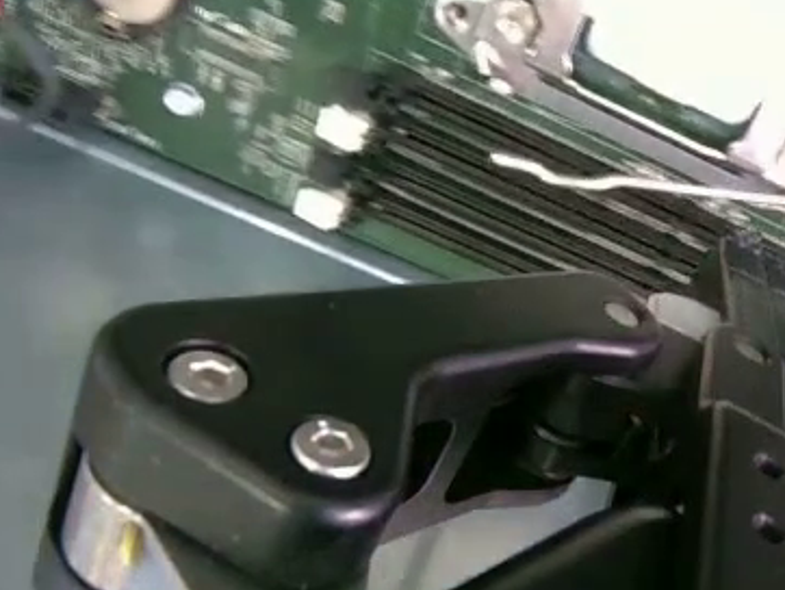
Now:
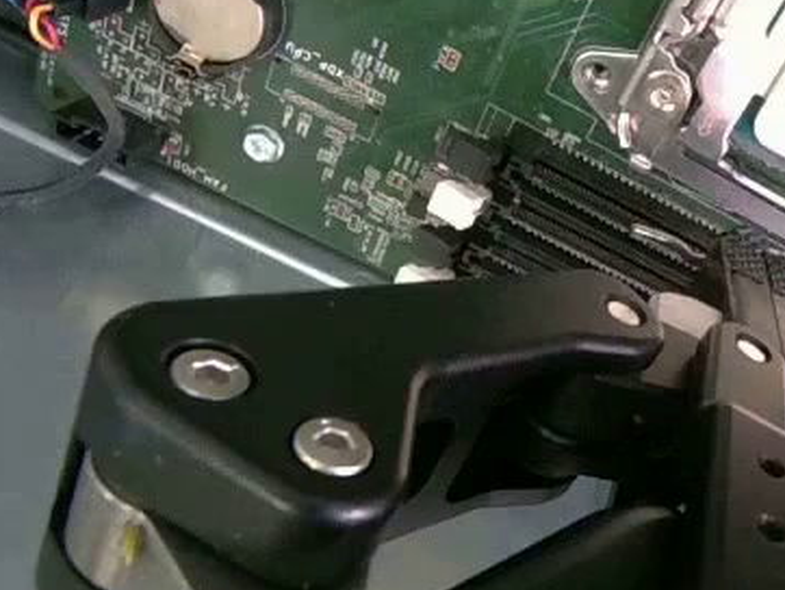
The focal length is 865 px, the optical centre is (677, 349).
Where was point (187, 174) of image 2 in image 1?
[121, 133]
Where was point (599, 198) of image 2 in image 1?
[473, 124]
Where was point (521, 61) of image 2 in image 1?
[393, 8]
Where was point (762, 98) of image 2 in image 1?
[592, 18]
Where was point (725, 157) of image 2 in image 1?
[572, 76]
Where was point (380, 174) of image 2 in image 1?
[285, 120]
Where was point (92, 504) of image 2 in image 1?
on the gripper
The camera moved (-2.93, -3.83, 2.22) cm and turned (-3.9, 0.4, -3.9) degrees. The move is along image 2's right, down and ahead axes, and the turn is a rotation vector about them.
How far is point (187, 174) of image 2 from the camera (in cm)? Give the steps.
Match in image 1: (121, 133)
Lens distortion: too large to triangulate
Depth: about 17.7 cm
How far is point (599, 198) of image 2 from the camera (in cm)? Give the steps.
Match in image 1: (473, 124)
Lens distortion: small
Corrected for the turn = (473, 124) rotated by (3.9, -0.4, 3.9) degrees = (480, 46)
Disparity in y = 46 - 198 = -152 px
Pixels from centre = 46 - 349 = -303 px
Depth = (focal length * move down - pixels from centre * move ahead) / disparity = (865 * (-3.83) - (-303) * 2.22) / (-152) = (-3312.95 - (-672.66)) / (-152) = -2640.29 / (-152) = 17.4 cm
